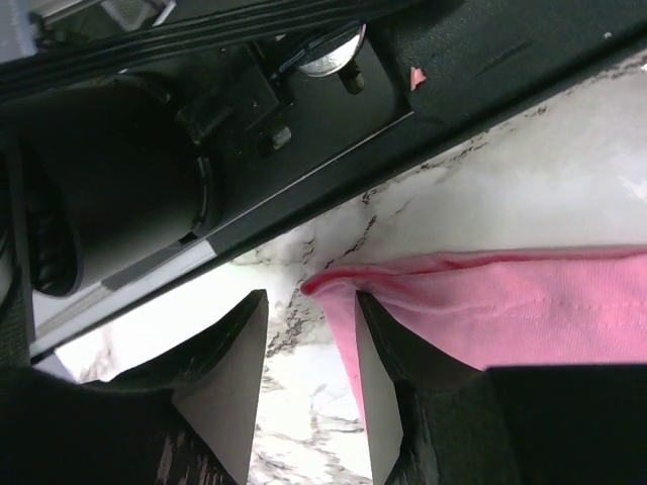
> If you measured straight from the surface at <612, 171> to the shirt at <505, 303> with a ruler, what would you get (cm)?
Around 4.9 cm
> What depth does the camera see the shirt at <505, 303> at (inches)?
Around 5.0 in
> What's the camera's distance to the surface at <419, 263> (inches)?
Around 5.3 in
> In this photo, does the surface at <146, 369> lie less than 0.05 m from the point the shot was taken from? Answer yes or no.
No
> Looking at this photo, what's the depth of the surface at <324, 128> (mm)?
Around 127 mm
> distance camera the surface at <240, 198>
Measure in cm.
Around 15.5 cm
